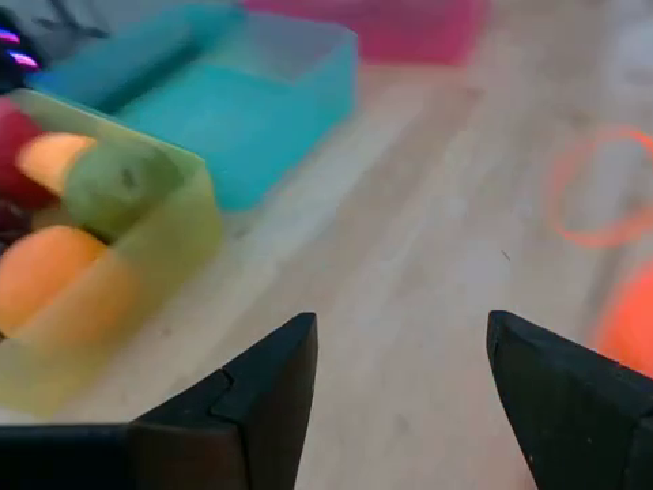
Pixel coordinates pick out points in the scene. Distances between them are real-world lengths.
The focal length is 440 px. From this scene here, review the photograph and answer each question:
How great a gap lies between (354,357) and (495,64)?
0.335m

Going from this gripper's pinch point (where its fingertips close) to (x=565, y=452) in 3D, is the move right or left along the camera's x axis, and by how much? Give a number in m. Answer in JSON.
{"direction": "right", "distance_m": 0.021}

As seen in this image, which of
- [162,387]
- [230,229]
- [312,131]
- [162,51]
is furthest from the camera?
[162,51]

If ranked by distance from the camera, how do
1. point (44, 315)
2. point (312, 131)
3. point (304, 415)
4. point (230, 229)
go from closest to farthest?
1. point (304, 415)
2. point (44, 315)
3. point (230, 229)
4. point (312, 131)

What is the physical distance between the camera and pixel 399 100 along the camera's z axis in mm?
416

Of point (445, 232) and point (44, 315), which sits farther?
point (445, 232)

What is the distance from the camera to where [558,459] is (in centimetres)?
7.2

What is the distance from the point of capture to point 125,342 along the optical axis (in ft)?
0.962

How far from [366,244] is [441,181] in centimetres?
8.2

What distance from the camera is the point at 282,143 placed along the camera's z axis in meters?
0.355

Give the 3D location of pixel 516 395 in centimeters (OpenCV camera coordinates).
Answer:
(3.9, 3.1, 8.7)

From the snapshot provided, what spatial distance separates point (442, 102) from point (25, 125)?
35.0 cm

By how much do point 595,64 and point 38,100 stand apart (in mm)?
504

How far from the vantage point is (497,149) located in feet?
1.146

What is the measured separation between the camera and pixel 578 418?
66 millimetres

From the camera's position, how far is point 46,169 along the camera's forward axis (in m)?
0.347

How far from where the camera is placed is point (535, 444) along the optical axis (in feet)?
0.262

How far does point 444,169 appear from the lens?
345 millimetres

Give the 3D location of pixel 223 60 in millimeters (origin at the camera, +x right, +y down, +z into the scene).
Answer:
(-116, -211, 515)

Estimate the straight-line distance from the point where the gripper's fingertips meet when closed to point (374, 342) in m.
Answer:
0.158

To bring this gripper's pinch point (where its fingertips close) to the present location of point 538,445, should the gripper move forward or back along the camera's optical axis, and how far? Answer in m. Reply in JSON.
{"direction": "back", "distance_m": 0.029}

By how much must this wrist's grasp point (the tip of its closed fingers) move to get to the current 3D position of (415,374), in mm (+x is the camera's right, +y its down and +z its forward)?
(31, 53, 135)

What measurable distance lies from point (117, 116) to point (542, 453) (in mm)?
510

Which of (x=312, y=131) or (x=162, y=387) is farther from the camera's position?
(x=312, y=131)

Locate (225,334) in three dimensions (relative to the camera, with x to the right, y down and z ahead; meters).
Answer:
(-0.063, 0.056, 0.284)

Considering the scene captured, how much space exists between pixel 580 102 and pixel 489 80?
3.37 inches
